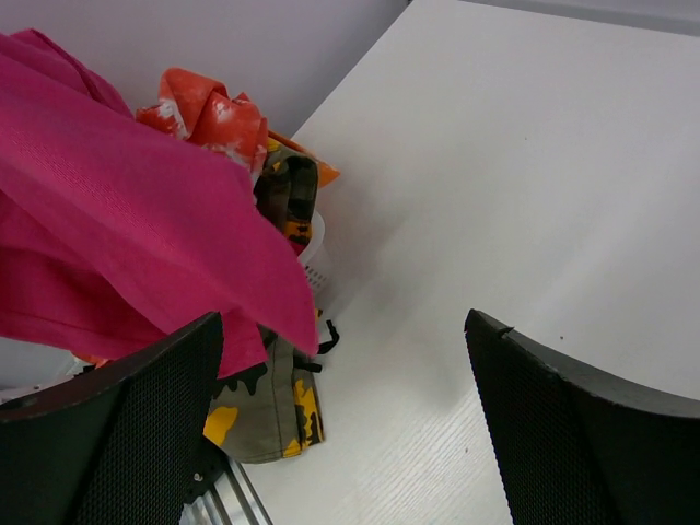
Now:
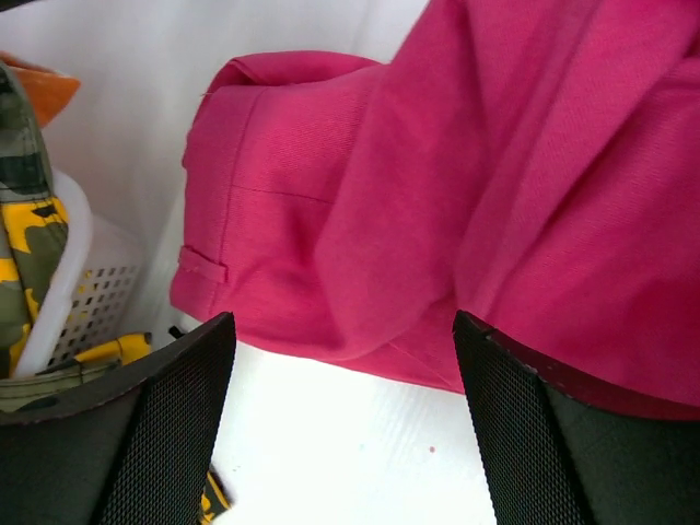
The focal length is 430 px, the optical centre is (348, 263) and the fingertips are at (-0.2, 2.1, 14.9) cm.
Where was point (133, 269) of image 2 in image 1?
[325, 279]
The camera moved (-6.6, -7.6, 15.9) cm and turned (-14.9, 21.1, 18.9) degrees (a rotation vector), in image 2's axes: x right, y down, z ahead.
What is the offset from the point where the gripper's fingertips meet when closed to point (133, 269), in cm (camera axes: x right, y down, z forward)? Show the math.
In image 1: (325, 279)
Lens distortion: small
With the camera's turn undone = (325, 279) rotated by (14.9, -21.1, -18.9) degrees = (142, 199)
Parallax in y = 199 - 269 = -70 px
Pixels from centre = 199 - 263 = -64 px
Depth = (focal length * move down - pixels from centre * move ahead) / parallax = (430 * (-7.6) - (-64) * 15.9) / (-70) = (-3268 - (-1017.6)) / (-70) = -2250.4 / (-70) = 32.1 cm
Right of the camera = (x - centre x) * depth / focal length = (133 - 348) * 32.1 / 430 = -16.1 cm
Down from the camera = (y - centre y) * depth / focal length = (269 - 263) * 32.1 / 430 = 0.4 cm
Offset = (right, down, depth) - fingertips = (-16.1, 0.4, 32.1) - (-0.2, 2.1, 14.9) = (-15.9, -1.7, 17.2) cm
Between the fingers? no
